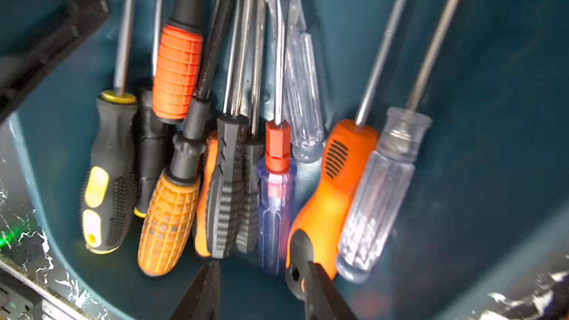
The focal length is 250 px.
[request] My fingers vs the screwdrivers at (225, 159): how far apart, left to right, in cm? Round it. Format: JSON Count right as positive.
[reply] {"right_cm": -2}
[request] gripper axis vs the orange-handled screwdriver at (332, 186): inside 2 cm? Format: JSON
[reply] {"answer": false}
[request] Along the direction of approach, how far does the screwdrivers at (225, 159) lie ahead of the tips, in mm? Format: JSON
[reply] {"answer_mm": 44}
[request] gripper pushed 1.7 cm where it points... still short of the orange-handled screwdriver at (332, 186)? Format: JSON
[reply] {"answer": true}
